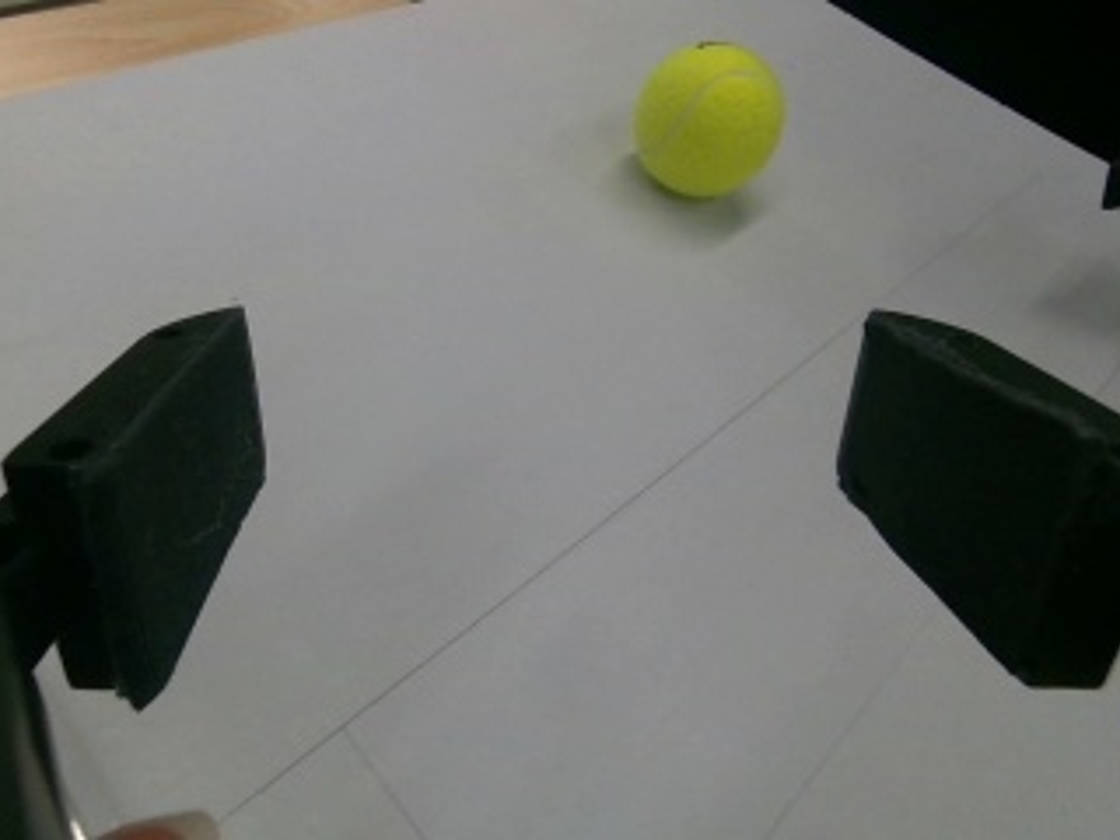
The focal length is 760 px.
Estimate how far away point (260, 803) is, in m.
0.18
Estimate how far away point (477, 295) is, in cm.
29.6
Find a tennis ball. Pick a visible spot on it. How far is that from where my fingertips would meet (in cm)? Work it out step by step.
Where the fingertips would meet: at (537, 387), depth ≈ 10.8 cm
Tennis ball: at (708, 127), depth ≈ 32.0 cm
Forward = object depth - fingertip depth = 32.0 - 10.8 = 21.2 cm
Right of the fingertips ≈ 8.2 cm
Down from the fingertips ≈ -11.9 cm
Distance = √(forward² + right² + down²) = √(21.2² + 8.2² + (-11.9)²) = 25.7 cm
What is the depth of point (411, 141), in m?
0.35
